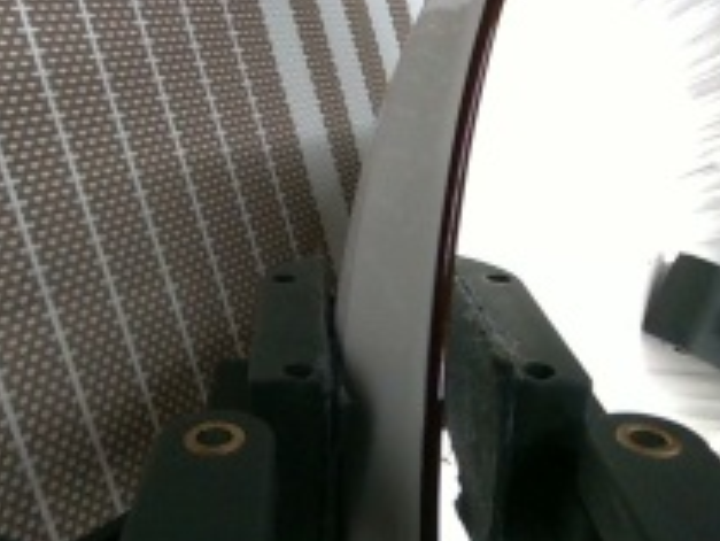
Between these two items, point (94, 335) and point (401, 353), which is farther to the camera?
point (94, 335)

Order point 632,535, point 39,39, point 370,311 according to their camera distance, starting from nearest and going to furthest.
point 632,535 → point 370,311 → point 39,39

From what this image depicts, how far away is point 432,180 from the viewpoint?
8.0cm

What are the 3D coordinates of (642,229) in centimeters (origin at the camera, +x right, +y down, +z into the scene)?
(7.4, -1.1, 20.0)

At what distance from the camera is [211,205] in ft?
0.511

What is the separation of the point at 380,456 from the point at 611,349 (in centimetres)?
14.0

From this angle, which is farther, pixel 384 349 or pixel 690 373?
pixel 690 373

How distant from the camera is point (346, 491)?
83 mm

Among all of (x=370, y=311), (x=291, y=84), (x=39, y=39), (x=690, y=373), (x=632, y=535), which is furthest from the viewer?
(x=690, y=373)

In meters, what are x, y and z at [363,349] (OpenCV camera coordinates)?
(0.000, 0.009, 0.084)

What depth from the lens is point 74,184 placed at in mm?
130

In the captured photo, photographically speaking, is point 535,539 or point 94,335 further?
point 94,335

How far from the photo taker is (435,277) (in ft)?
0.253

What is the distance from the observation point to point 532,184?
176mm

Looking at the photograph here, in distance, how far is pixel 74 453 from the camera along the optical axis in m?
0.125

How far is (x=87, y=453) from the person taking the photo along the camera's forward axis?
0.415 feet

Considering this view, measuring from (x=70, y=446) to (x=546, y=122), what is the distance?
4.91 inches

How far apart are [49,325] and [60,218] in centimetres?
1.9

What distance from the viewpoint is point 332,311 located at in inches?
3.75

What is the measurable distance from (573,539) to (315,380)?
0.030 meters

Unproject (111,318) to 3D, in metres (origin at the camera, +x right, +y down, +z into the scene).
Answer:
(-0.045, 0.009, 0.134)

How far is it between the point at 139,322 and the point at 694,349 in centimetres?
13.7
